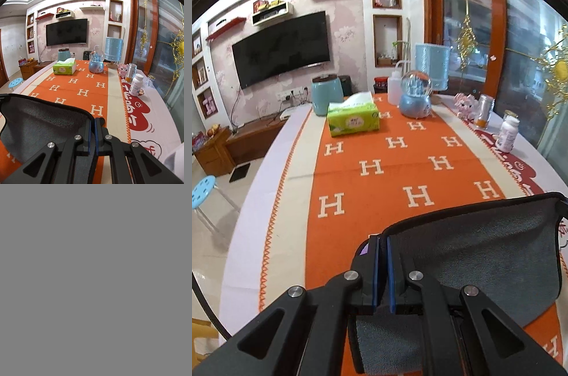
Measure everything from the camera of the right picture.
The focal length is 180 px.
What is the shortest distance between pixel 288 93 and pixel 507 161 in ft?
6.946

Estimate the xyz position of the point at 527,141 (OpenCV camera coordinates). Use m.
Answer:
(0.545, -0.178, 0.475)

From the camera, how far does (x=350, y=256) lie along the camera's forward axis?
231 mm

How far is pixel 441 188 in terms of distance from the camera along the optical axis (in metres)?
0.314

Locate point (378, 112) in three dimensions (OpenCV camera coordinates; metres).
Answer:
(-0.005, -0.194, 0.429)

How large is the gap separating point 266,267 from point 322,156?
269 mm

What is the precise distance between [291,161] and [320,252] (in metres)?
0.252

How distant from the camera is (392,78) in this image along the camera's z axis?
0.531m

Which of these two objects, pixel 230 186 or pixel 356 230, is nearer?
pixel 356 230

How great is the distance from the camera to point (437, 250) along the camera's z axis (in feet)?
0.492

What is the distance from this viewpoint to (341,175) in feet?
1.131

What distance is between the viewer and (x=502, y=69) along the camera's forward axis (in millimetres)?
515

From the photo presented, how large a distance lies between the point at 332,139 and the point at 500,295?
18.79 inches

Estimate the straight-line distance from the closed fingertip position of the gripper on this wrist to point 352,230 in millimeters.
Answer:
139

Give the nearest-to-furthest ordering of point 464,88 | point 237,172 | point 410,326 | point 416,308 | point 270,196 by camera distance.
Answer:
point 416,308, point 410,326, point 270,196, point 464,88, point 237,172

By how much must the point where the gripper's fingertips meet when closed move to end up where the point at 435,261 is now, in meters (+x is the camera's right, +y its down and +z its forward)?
(0.053, 0.027, 0.022)

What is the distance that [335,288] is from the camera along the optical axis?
2.54 inches

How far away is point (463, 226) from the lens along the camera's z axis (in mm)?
155

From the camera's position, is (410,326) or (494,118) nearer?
(410,326)

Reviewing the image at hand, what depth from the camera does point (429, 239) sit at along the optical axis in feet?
0.480

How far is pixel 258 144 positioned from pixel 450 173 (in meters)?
2.015

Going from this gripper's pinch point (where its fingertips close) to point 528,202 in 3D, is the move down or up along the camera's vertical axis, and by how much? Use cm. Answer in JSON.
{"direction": "up", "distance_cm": 2.5}

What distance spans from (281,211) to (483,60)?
2072mm

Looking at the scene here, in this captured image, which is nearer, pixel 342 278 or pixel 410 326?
pixel 342 278

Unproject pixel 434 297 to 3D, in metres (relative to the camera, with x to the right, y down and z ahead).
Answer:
(0.022, 0.044, 0.059)

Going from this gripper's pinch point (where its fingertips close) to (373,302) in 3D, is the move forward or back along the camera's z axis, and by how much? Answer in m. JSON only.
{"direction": "back", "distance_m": 0.066}

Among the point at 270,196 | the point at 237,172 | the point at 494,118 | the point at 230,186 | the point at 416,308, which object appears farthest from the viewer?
the point at 237,172
